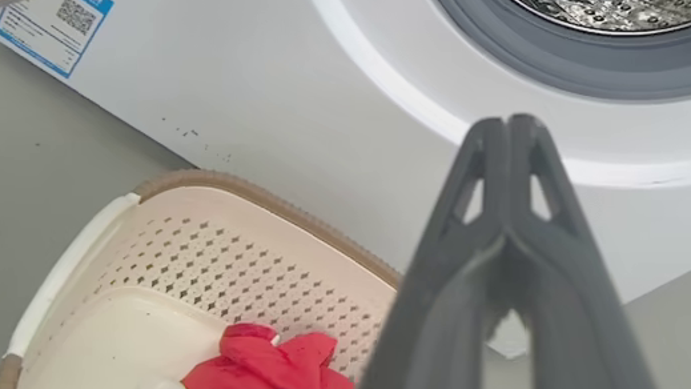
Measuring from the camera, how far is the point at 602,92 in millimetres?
491

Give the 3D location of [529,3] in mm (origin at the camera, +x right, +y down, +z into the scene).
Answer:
(140, -149, 490)

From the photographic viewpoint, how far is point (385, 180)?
60.3 centimetres

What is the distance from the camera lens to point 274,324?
62.9 cm

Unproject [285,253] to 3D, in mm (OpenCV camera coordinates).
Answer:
(-45, 46, 568)

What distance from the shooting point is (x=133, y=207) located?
47.0cm

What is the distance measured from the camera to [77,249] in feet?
1.385

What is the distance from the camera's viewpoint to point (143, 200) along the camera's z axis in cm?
47.9

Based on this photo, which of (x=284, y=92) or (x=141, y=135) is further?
(x=141, y=135)

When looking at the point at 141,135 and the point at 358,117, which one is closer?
the point at 358,117

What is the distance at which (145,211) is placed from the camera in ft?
1.640

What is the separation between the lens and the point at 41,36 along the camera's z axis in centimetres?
60.2

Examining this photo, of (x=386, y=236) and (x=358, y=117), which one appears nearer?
(x=358, y=117)

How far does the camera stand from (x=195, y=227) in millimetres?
554

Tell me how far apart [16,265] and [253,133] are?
0.645 ft

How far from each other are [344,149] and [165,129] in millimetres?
164

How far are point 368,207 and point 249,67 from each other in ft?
0.559

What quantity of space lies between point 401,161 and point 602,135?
17.5 centimetres

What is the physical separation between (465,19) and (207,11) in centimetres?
19.6

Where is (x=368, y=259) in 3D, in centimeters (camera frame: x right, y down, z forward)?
(1.9, 5.2, 55.1)

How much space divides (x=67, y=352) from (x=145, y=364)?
56 mm
